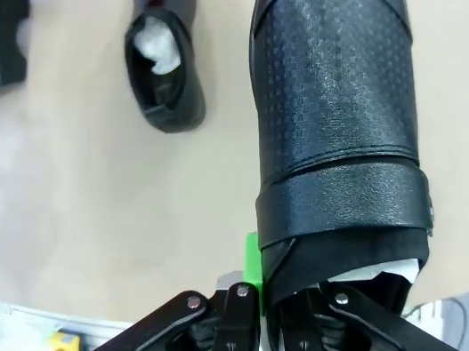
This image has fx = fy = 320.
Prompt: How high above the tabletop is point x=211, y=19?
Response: Point x=211, y=19 is 0 millimeters above the tabletop.

